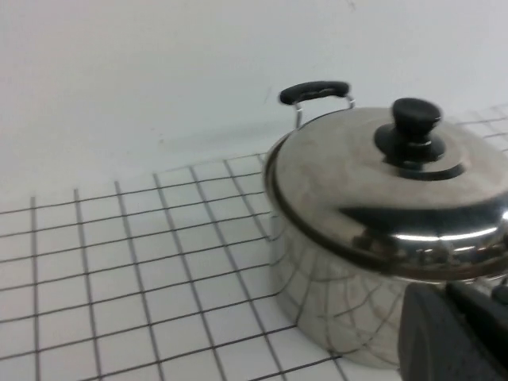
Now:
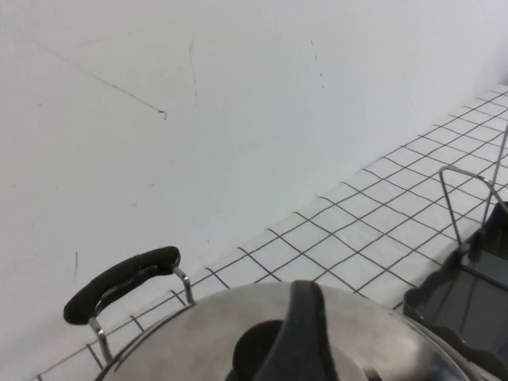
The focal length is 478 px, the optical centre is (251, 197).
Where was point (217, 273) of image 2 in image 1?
hidden
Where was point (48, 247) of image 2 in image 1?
[255, 75]
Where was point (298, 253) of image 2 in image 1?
hidden
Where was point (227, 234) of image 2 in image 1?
hidden
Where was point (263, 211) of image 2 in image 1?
hidden
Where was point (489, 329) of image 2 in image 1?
out of view
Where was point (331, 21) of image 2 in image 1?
out of view
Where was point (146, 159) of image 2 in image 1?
[333, 32]
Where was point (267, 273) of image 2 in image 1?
hidden
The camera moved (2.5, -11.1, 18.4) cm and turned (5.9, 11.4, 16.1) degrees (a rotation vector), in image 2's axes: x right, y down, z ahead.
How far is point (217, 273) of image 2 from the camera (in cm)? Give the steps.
Match in image 1: hidden, so can't triangulate
Depth by eye ≈ 52.9 cm
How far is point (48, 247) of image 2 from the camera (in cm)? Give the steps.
Match in image 1: (255, 75)
Lens distortion: small
Without the rotation = (255, 75) rotated by (-5.9, -11.4, -16.1) degrees = (133, 140)
Disparity in y = 140 - 247 = -107 px
Pixels from centre = 140 - 197 = -57 px
Depth = (focal length * move down - pixels from centre * move ahead) / disparity = (478 * (-11.1) - (-57) * 18.4) / (-107) = (-5305.8 - (-1048.8)) / (-107) = -4257 / (-107) = 39.8 cm
